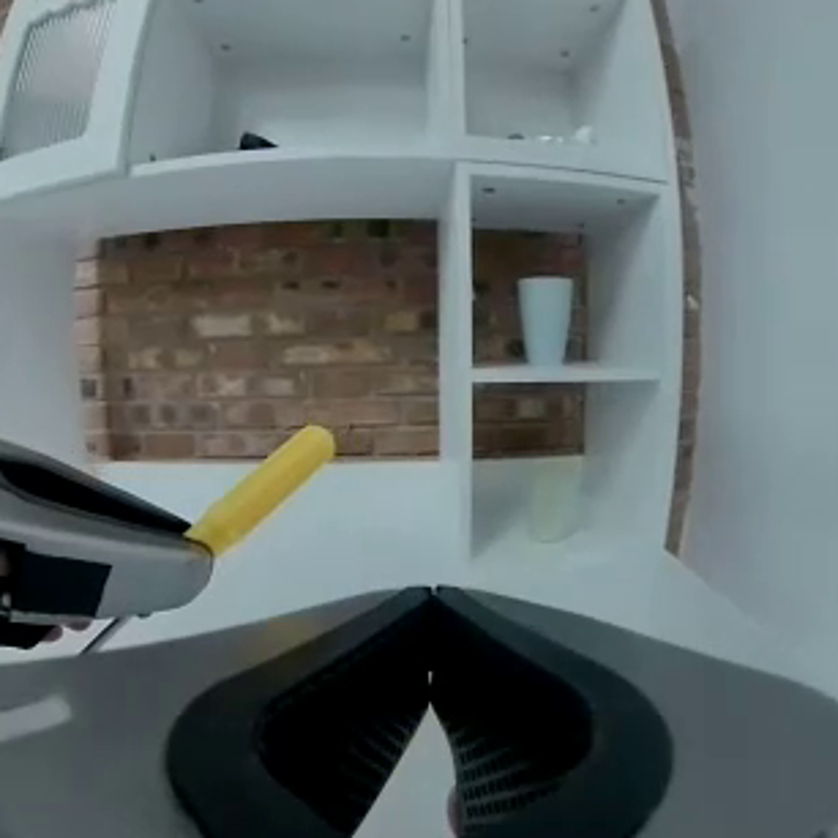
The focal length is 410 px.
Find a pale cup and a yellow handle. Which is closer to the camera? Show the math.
Pale cup: pixel (544, 320), depth ≈ 55.4 cm
Yellow handle: pixel (266, 484), depth ≈ 16.8 cm
Depths: 16.8 < 55.4
Closer to the camera: yellow handle
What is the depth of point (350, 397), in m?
0.768
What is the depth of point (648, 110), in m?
0.457
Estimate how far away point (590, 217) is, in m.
0.579
